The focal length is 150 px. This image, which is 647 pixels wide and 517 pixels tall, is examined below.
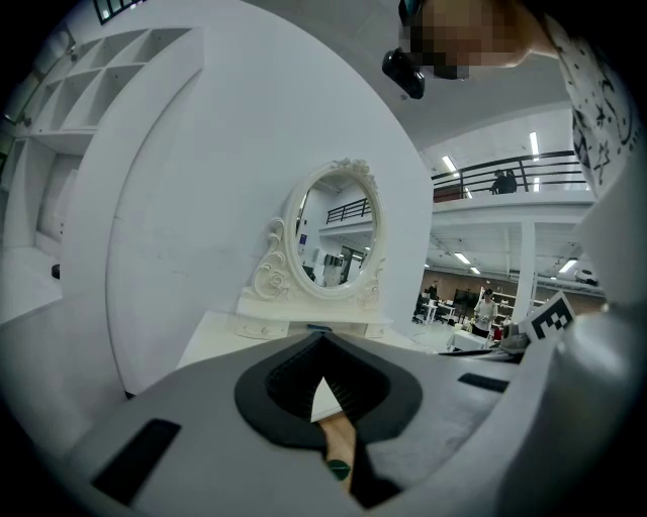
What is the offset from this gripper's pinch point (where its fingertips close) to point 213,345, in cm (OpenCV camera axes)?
(-31.0, 19.0, 23.1)

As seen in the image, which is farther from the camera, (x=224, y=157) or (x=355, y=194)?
(x=355, y=194)

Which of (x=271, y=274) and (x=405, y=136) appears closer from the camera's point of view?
(x=271, y=274)

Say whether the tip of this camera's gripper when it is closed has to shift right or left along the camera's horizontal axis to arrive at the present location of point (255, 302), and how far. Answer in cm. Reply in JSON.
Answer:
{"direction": "left", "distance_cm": 25.7}

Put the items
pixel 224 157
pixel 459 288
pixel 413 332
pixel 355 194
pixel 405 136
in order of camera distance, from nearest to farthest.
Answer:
pixel 224 157, pixel 355 194, pixel 405 136, pixel 413 332, pixel 459 288

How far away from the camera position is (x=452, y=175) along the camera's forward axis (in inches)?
109.65

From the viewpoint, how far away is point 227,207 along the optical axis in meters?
0.52

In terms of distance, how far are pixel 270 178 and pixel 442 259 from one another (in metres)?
6.22

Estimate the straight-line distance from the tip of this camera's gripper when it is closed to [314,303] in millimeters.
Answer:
567

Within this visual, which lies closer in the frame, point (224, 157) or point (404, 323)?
point (224, 157)

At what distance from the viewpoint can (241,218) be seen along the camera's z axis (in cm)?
54.3

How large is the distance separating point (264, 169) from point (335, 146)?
39.1 cm

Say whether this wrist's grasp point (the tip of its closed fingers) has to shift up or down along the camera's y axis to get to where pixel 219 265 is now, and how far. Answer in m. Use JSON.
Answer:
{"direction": "up", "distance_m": 0.031}

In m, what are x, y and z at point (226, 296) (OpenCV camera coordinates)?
(-0.377, 0.148, 0.541)

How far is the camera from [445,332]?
409.6 centimetres

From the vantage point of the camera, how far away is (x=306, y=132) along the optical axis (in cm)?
61.1

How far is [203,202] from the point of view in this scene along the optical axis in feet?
1.55

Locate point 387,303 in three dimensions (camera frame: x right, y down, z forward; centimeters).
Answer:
(43.1, 29.1, 93.5)

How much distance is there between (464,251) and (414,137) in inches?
151.57

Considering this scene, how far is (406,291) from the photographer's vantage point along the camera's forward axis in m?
1.04

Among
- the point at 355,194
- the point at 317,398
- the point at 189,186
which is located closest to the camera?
the point at 317,398

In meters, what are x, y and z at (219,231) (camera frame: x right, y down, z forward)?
(-0.387, -0.104, 0.513)

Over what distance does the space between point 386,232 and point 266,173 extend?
2.214 ft

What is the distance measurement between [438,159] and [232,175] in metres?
6.15

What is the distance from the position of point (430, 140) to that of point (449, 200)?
89.99 inches

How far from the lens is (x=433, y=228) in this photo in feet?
10.48

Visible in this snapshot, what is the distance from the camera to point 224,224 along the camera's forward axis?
518 mm
